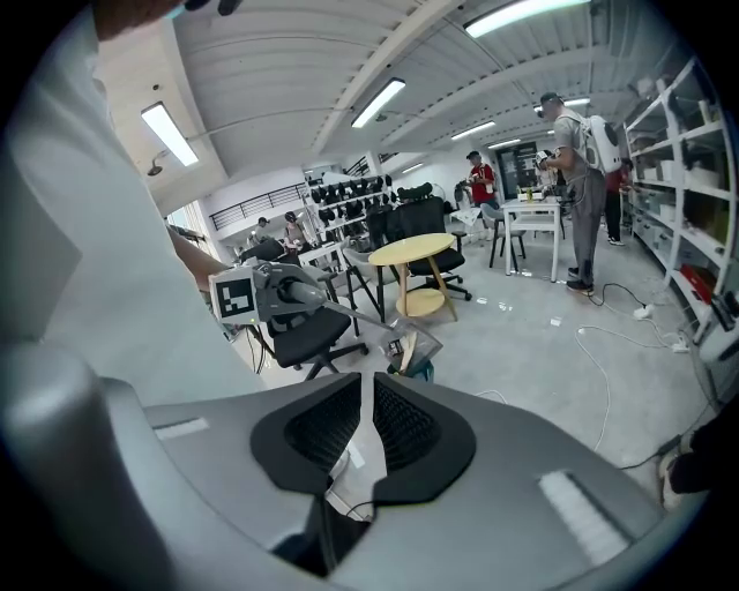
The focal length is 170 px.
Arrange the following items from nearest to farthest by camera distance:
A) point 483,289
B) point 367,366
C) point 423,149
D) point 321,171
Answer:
point 367,366 → point 483,289 → point 423,149 → point 321,171

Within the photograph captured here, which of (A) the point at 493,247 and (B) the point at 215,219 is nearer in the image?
(A) the point at 493,247

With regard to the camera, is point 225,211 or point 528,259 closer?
point 528,259

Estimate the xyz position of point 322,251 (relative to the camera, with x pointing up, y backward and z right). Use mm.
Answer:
(547, -2389, -681)

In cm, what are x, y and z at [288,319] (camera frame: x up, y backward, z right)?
(-23.4, -129.2, -65.4)

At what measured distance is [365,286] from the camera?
62.41 inches

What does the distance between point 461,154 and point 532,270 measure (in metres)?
4.977

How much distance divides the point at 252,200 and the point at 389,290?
280.84 inches

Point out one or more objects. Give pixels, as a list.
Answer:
- dustpan (411, 342)
- can (419, 371)

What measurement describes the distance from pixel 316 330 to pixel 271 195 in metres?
7.636

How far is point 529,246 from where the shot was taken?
2123 millimetres

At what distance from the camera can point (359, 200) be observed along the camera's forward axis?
10.960 feet

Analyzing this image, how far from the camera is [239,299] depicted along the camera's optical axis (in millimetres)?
217

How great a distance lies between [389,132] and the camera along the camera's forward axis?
3.210 m

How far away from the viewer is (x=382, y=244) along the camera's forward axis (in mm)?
2665

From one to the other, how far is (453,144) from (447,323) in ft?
19.783

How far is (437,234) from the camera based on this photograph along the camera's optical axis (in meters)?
1.235

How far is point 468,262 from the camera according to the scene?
7.547 ft
